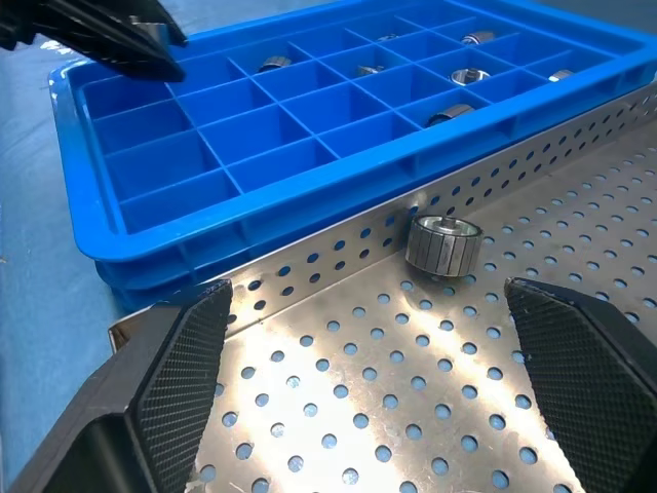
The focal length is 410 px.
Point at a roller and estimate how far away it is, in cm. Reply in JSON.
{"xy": [443, 244], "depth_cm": 20.0}
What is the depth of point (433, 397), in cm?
17.8
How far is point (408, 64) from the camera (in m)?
0.325
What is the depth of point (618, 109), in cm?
28.4
